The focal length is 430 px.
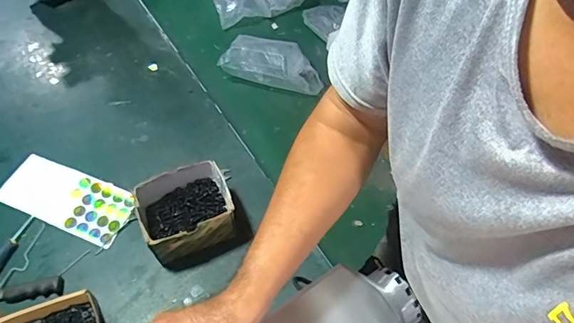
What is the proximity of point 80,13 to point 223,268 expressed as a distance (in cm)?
78.4

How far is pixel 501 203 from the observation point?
25.1 cm

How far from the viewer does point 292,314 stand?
494mm

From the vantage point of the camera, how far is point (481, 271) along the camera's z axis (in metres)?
0.321

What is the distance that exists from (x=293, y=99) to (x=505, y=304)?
1.632m

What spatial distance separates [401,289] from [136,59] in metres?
0.771

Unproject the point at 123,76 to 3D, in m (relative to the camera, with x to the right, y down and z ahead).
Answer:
(-0.367, -0.191, 0.962)

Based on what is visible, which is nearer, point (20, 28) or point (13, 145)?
point (13, 145)

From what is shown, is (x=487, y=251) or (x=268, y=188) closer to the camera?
(x=487, y=251)

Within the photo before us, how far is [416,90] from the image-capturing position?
0.306 meters

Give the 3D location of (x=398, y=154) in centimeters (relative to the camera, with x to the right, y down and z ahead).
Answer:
(9.2, -0.6, 35.3)

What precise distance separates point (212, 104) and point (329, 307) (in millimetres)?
565

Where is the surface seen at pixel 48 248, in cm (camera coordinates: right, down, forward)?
(-41.0, 15.0, 73.7)

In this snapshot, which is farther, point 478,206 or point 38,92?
point 38,92

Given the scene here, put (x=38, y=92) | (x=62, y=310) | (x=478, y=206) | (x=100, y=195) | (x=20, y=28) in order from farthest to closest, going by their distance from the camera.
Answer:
(x=20, y=28)
(x=38, y=92)
(x=100, y=195)
(x=62, y=310)
(x=478, y=206)

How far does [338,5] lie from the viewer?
213.2cm

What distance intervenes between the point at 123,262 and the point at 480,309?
0.596 metres

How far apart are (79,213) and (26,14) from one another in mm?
634

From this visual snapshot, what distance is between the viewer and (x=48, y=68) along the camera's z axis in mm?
982

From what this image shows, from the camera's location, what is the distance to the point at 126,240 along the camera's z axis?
29.51 inches

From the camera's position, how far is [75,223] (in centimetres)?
75.6

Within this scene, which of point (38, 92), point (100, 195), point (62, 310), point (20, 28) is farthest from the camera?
point (20, 28)

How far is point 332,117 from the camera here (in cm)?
44.3
